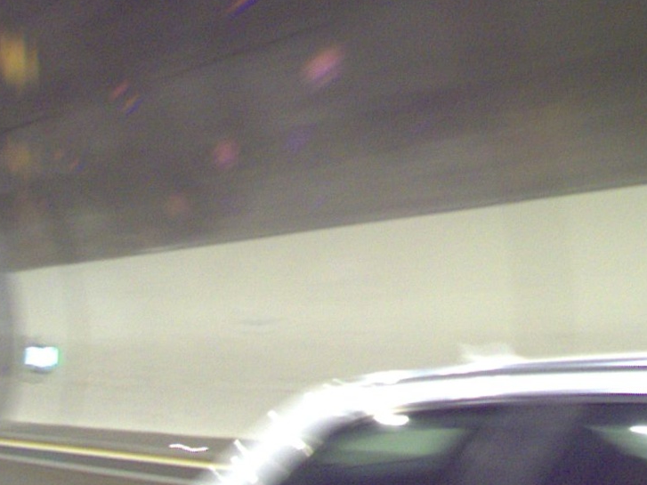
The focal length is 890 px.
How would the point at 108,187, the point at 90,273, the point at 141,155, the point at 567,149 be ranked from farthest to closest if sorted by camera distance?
1. the point at 90,273
2. the point at 108,187
3. the point at 141,155
4. the point at 567,149

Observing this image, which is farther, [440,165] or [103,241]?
[103,241]

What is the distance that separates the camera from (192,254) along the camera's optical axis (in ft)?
47.2

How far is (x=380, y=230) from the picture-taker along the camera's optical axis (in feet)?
38.4

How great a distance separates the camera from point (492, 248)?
34.8 feet

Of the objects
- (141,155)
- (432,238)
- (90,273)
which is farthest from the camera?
(90,273)

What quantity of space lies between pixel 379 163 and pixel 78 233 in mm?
7111

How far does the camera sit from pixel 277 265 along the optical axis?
13.1m

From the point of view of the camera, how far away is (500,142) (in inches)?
402

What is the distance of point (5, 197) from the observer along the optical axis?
17.2 metres

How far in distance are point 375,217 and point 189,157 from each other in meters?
3.38

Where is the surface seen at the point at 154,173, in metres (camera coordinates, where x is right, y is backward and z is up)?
(-2.64, -14.21, 1.03)

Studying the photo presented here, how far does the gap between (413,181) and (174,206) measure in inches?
185

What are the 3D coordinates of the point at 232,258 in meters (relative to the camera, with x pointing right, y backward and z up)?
(-1.38, -13.76, -0.26)

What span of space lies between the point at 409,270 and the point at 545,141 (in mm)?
2529

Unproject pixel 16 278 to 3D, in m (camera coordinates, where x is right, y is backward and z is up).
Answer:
(-6.20, -18.26, -0.74)

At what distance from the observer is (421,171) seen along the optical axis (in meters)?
11.0

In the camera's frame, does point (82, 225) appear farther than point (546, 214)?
Yes

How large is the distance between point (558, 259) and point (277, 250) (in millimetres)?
4506

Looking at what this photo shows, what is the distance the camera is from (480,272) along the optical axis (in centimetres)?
1075

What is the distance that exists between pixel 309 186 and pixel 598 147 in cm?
424

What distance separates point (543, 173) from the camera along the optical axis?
997cm

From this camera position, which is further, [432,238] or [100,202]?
[100,202]
